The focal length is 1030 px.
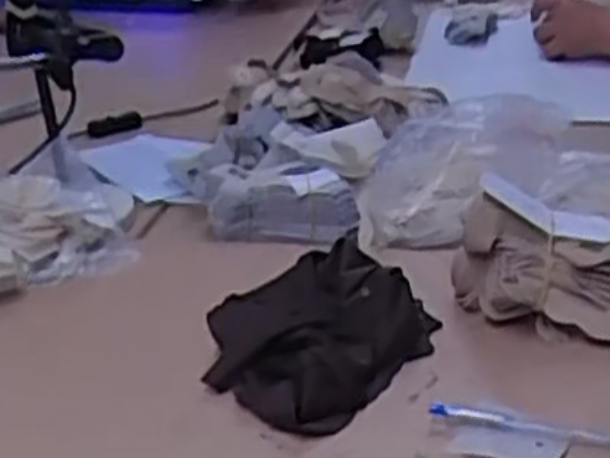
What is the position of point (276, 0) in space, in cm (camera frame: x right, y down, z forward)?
(-4.8, -38.6, 175.6)

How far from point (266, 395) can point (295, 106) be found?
52.7 cm

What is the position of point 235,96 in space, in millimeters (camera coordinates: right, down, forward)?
(-81, -156, 1223)

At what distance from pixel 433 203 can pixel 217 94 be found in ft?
1.432

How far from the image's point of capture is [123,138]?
3.878ft

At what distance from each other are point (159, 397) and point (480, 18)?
99.0 centimetres

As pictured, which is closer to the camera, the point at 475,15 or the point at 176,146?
the point at 176,146

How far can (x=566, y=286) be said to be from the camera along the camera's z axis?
0.695 m

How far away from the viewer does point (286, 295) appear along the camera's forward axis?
2.492 ft

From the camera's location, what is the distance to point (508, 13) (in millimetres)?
1569

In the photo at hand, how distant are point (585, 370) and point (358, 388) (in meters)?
0.151

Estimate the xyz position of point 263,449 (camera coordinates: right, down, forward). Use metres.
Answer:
(-0.025, 0.134, 0.633)

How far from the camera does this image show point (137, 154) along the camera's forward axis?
1125 mm

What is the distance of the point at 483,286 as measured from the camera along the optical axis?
0.727m

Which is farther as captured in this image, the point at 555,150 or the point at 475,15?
the point at 475,15

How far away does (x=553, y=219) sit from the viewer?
0.722m

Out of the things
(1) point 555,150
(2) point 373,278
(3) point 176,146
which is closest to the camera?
(2) point 373,278

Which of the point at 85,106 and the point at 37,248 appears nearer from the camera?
the point at 37,248

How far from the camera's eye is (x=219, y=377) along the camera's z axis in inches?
26.98

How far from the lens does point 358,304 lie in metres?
0.729

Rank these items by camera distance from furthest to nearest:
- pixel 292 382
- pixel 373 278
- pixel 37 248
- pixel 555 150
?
pixel 555 150 > pixel 37 248 > pixel 373 278 > pixel 292 382

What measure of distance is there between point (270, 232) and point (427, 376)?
25.8cm

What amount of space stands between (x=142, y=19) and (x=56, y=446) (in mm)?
1166
